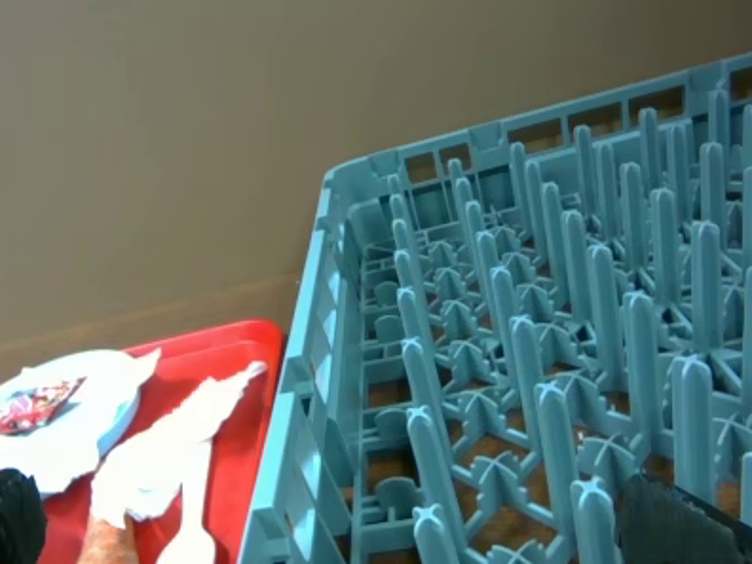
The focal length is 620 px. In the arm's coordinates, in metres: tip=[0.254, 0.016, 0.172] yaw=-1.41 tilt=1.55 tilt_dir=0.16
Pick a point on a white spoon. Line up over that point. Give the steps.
White spoon: at (187, 559)
Spot straight below the gripper: below the picture
Error right in the picture ≈ -0.131 m
Error up in the picture ≈ 0.160 m
Picture right, in the arm's axes = (cos(yaw), sin(yaw)) = (cos(-1.41), sin(-1.41)) = (0.160, -0.987)
Picture up, in the arm's axes = (-sin(yaw), cos(yaw)) = (0.987, 0.160)
Move = error right × picture right + error up × picture up = -0.131 × (0.160, -0.987) + 0.160 × (0.987, 0.160) = (0.137, 0.155) m
Target = tip + move = (0.254, 0.016) + (0.137, 0.155) = (0.391, 0.171) m
Distance to move = √(0.137² + 0.155²) = 0.207 m
Lined up before moving (within 0.02 m)? 0.207 ≥ 0.02, so no
